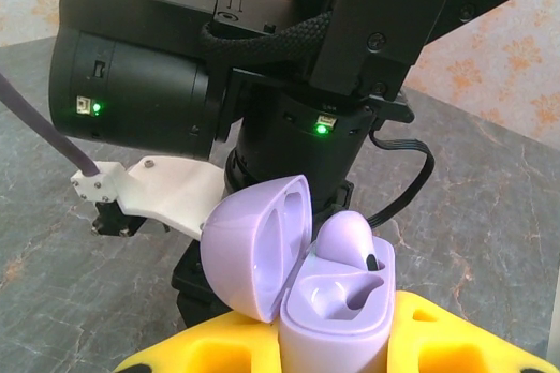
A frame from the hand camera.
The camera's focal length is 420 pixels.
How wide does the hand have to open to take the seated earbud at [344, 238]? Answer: 1.2 cm
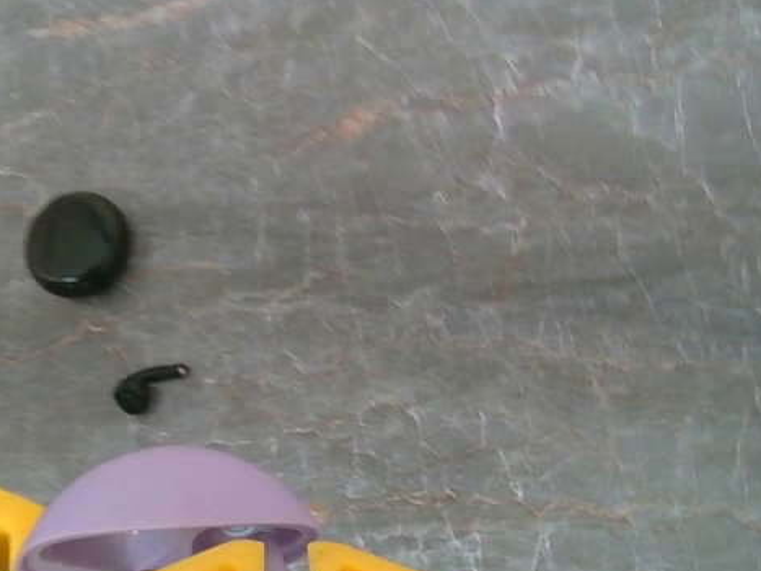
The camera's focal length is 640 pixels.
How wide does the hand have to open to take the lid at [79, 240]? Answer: 4.6 cm
